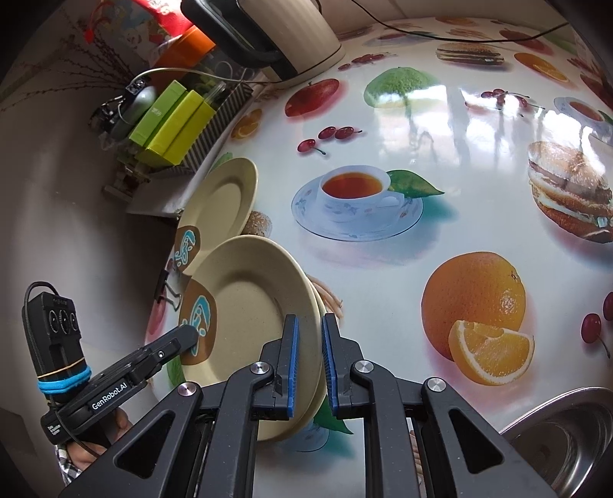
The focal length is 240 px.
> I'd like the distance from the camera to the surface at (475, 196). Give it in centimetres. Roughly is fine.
12 cm
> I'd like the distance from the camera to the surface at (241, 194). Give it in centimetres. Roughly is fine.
23 cm
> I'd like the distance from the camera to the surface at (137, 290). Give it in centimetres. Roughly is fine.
88 cm
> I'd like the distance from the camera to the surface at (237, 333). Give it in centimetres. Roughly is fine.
16 cm
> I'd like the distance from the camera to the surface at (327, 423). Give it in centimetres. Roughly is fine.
12 cm
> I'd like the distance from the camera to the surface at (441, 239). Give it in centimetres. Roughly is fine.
13 cm
